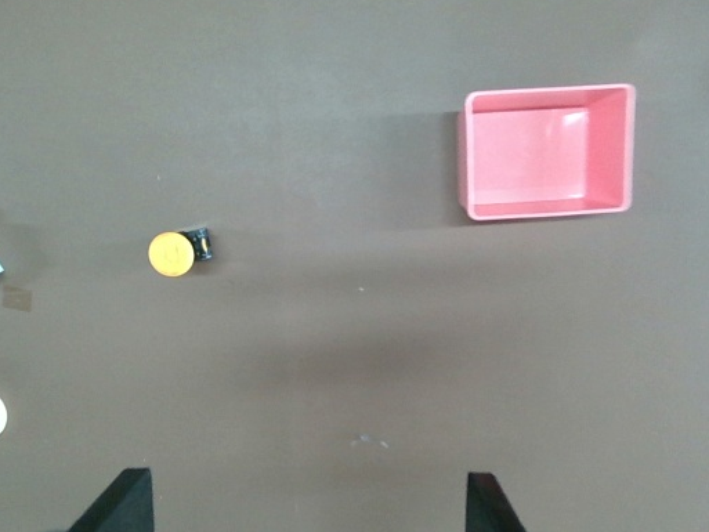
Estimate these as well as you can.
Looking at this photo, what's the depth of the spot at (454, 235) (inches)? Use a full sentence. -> The spot at (454, 235) has a depth from the camera of 21.5 in.
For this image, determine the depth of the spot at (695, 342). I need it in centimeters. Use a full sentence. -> The camera is separated from the spot at (695, 342) by 57.2 cm.
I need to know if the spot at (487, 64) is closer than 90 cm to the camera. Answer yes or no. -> Yes.
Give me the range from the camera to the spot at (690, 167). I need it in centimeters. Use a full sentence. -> The z-distance from the camera to the spot at (690, 167) is 54.3 cm.
